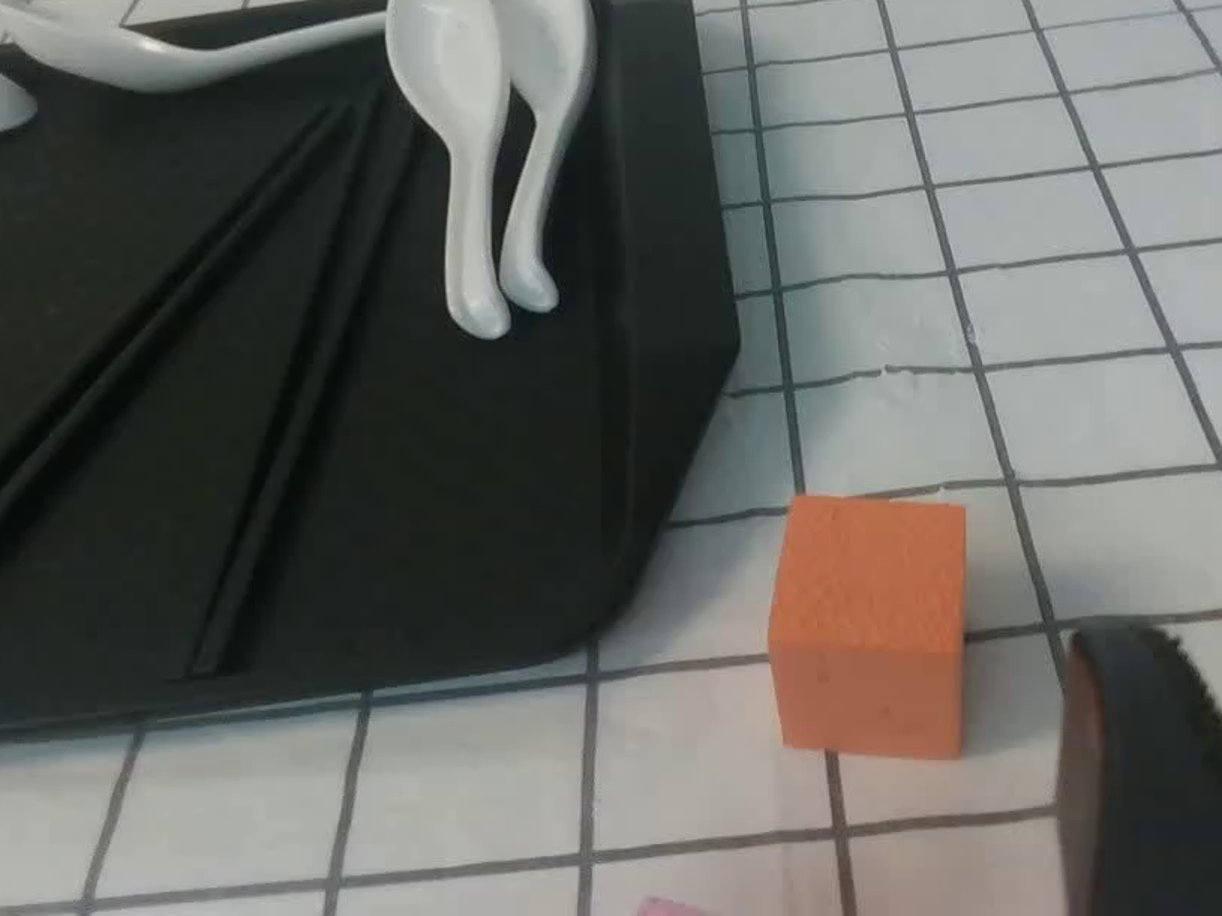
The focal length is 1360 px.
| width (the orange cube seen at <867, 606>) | 1.2 in |
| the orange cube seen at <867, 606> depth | 8.9 in |
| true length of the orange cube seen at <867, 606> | 1.8 in |
